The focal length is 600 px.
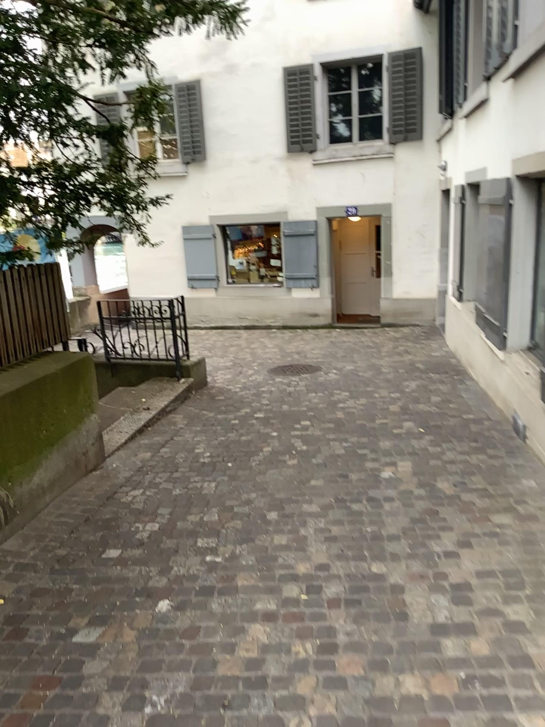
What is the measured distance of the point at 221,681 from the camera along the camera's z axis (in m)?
2.25

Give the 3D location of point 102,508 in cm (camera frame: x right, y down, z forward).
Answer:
(-110, 99, 392)

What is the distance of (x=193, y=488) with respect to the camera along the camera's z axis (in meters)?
4.18

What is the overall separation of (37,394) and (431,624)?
271cm

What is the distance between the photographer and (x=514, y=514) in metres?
3.38

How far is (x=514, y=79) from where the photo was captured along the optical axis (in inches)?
170

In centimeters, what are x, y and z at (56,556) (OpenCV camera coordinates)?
(-118, 111, 333)

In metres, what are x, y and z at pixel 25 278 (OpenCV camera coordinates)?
(-1.64, -0.52, 4.03)

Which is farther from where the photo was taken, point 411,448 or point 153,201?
point 411,448

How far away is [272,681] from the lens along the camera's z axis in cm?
223

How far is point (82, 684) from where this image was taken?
230 centimetres

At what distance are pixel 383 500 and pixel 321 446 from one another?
1213mm

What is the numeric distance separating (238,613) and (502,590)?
3.83ft

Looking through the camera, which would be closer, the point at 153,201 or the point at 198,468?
the point at 153,201

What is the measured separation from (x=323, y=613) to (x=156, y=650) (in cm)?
72

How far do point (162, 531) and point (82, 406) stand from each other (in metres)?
1.41

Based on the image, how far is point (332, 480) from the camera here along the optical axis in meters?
4.13

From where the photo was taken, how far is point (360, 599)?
8.85ft

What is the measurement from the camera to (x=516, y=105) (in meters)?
4.35

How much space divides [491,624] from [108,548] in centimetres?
204
